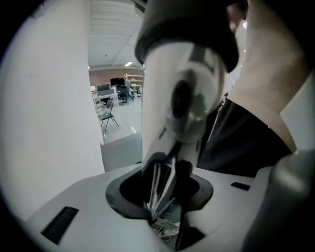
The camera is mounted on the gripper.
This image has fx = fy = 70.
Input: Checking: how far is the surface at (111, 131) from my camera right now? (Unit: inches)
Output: About 77.1 in.
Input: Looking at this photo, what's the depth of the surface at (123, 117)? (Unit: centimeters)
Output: About 270.7 cm.
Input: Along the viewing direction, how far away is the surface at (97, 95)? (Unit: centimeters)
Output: About 260.8 cm.
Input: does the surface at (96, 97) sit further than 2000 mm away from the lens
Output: Yes.
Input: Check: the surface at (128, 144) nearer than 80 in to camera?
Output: Yes.
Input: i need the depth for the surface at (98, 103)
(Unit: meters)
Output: About 3.159 m.
